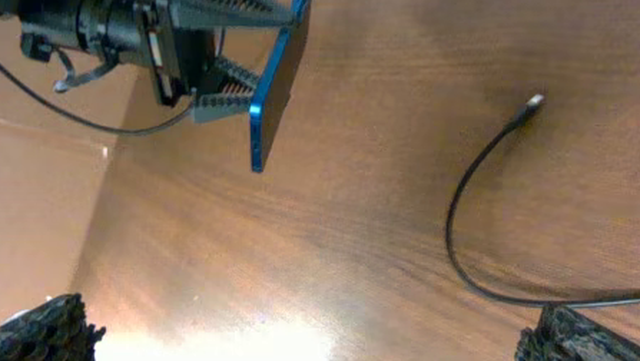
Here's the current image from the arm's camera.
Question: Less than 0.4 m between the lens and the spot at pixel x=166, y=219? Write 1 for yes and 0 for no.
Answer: 0

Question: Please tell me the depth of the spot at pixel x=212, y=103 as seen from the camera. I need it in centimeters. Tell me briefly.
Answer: The spot at pixel x=212, y=103 appears at a camera distance of 37.4 cm.

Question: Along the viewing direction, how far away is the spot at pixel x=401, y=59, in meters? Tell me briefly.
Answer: Relative to the camera, the spot at pixel x=401, y=59 sits at a depth of 0.430 m.

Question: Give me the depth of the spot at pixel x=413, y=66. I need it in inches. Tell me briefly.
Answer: Seen from the camera, the spot at pixel x=413, y=66 lies at a depth of 16.4 in.

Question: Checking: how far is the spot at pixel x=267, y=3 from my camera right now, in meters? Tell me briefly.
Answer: The spot at pixel x=267, y=3 is at a depth of 0.318 m.

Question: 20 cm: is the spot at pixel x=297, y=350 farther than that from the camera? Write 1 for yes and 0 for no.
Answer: 1

